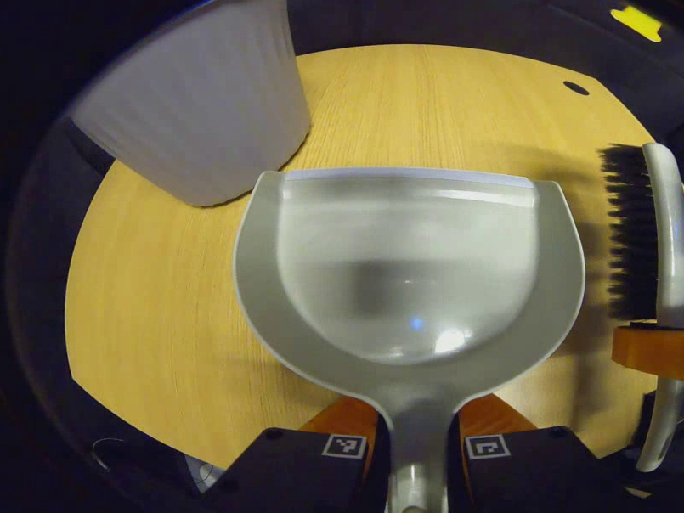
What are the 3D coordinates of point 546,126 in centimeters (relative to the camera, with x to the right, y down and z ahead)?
(15.1, -12.7, 14.9)

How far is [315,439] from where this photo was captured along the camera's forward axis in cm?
7.5

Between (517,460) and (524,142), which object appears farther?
(524,142)

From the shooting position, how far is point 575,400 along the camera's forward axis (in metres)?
0.092

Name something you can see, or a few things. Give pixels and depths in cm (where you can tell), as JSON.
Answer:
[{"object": "white garbage bin", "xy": [204, 106]}, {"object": "broom", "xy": [658, 233]}, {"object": "wooden desktop", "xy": [153, 309]}, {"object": "white dustpan", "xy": [408, 267], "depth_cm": 14.6}]

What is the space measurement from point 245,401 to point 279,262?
0.325 ft

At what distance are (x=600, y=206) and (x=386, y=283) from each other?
0.163m

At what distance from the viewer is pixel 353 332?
0.465 feet

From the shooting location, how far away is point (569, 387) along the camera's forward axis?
0.315 ft

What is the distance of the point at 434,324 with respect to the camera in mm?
133

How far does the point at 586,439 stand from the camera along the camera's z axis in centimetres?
7.8

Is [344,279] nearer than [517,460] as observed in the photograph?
No

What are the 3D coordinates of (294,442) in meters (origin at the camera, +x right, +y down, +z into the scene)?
(-0.022, 0.071, 0.073)

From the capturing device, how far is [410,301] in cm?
14.1

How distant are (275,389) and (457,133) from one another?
0.729ft

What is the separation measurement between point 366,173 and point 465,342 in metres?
0.120

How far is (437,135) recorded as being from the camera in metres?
0.162
